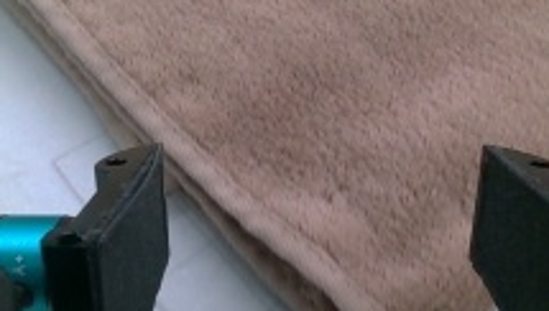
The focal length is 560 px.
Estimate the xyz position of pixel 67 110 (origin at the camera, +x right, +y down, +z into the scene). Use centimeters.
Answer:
(-6.2, -1.3, 16.6)

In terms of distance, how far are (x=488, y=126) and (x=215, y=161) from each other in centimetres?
8.0

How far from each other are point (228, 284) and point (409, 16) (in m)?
0.105

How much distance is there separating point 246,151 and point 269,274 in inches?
1.31

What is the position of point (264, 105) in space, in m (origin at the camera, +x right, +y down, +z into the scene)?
(-0.003, -0.014, 0.156)

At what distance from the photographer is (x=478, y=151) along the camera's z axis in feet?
0.496

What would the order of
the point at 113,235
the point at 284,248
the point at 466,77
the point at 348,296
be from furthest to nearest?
the point at 466,77
the point at 284,248
the point at 348,296
the point at 113,235

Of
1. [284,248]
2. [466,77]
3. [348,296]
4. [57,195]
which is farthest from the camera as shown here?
[466,77]

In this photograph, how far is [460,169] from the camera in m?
0.144

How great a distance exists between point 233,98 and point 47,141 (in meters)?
0.055

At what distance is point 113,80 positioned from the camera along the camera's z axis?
6.07 inches

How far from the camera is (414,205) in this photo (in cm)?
13.1

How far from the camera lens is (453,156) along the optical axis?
0.147 m

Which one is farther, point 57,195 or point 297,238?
point 57,195

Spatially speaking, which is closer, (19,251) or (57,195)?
(19,251)

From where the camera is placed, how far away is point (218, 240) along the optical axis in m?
0.146

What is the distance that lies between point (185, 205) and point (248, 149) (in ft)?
0.076

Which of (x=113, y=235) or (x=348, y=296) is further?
(x=348, y=296)

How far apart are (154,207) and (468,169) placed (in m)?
0.088

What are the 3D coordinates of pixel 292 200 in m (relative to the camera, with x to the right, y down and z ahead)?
(0.004, 0.011, 0.140)

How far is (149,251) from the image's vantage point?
8.9 cm

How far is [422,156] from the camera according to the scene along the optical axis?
5.71 inches

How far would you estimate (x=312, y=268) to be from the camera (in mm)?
117
